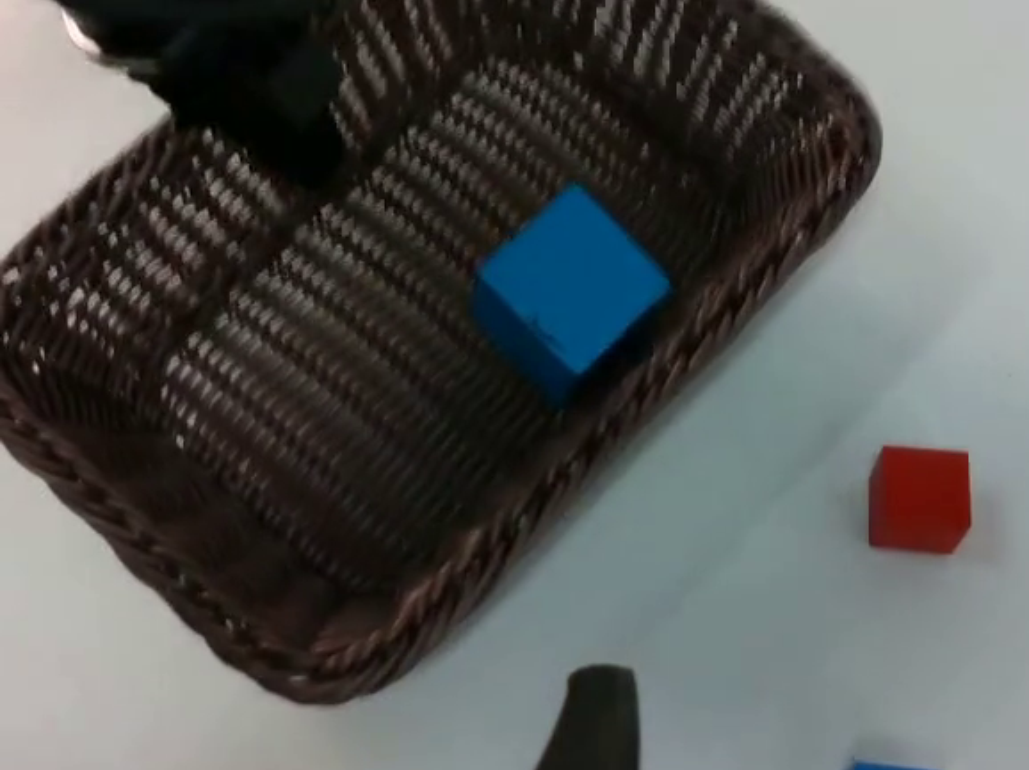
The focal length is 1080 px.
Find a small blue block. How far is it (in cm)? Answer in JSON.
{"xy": [572, 285], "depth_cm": 37.7}
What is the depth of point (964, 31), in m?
0.509
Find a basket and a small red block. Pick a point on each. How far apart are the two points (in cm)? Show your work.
Basket: pixel (255, 383), depth ≈ 42.6 cm
Small red block: pixel (919, 486), depth ≈ 37.8 cm
Offset across the image ≈ 24.7 cm
Depth offset = 42.6 − 37.8 = 4.8 cm
Straight-line distance = √(offset across the image² + depth offset²) = √(24.7² + 4.8²) = 25.2 cm
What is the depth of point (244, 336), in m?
0.434
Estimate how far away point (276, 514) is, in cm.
40.2
